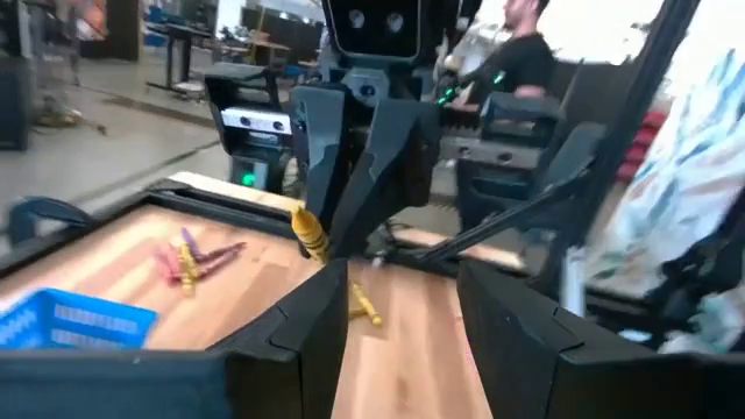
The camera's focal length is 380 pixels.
(1) What's the left-right, up-down, front-back correction to get the jaws on the blue basket near (61, 319)? Use a full sentence.
Solution: Reaching the blue basket near (61, 319) means the fingers travel 30.3 cm left, 15.7 cm down and 19.5 cm forward.
(2) Can you confirm the jaws are lined up with the yellow crayon near (306, 226) to within 4.9 cm? Yes or no?
Solution: yes
(3) how far do the fingers have to go forward to get to the yellow crayon near (306, 226)
Use a full sentence.
Solution: The along-axis distance from the fingertips to the yellow crayon near (306, 226) works out to 1.8 cm.
